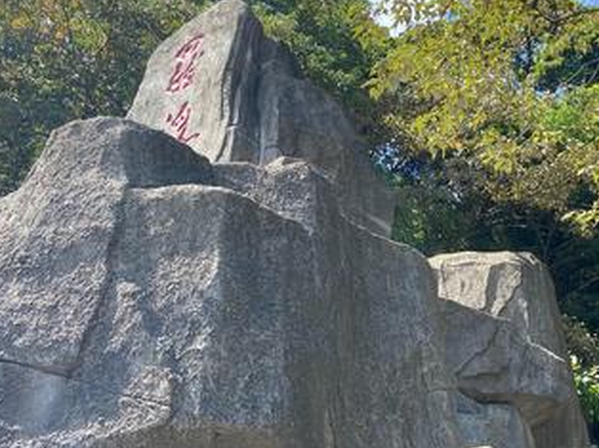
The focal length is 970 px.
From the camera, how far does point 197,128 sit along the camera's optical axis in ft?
21.6

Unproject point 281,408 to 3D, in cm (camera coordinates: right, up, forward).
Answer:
(-6, -63, 332)

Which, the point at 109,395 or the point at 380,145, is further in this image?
the point at 380,145

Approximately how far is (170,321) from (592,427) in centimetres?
1605

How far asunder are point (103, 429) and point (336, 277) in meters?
1.18

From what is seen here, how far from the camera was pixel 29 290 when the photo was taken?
377cm

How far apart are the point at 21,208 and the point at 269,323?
127 cm

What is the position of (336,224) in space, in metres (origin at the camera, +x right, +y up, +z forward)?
(0.17, 0.00, 4.28)

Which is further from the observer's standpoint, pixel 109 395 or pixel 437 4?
pixel 437 4

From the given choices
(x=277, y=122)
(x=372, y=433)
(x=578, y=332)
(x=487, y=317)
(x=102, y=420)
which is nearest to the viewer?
(x=102, y=420)

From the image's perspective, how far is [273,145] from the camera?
21.5 feet

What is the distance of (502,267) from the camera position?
10.1 m

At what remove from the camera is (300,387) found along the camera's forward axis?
346cm

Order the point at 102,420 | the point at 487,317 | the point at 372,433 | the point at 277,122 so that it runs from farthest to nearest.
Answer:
the point at 487,317
the point at 277,122
the point at 372,433
the point at 102,420

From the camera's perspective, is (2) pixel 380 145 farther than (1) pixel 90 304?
Yes

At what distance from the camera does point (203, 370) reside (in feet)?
11.0

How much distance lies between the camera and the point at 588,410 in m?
12.8

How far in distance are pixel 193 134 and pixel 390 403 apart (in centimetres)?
296

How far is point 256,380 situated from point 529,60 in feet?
51.4

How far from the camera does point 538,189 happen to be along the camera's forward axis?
1446 centimetres

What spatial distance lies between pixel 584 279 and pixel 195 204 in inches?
592

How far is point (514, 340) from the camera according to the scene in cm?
874

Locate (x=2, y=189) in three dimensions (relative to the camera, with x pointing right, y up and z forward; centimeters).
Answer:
(-415, 47, 1416)
